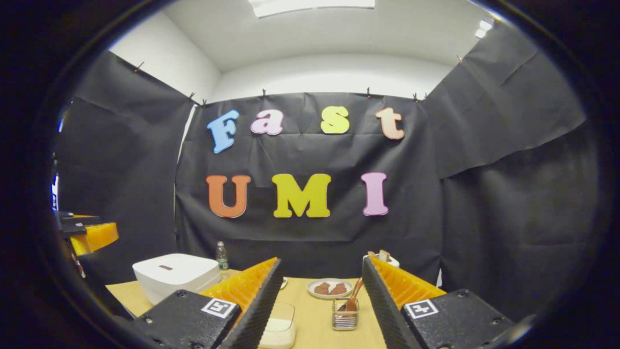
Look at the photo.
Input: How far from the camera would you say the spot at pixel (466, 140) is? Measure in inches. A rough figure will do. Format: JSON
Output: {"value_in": 31}
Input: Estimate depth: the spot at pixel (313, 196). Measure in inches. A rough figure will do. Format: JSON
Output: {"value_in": 45}
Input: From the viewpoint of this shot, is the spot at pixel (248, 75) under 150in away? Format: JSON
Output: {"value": true}
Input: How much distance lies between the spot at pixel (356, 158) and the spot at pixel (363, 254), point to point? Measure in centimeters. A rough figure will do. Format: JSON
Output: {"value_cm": 70}
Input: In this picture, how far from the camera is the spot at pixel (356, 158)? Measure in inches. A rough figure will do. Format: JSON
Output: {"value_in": 47}
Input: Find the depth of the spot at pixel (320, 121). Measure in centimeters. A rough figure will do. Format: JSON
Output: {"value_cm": 132}
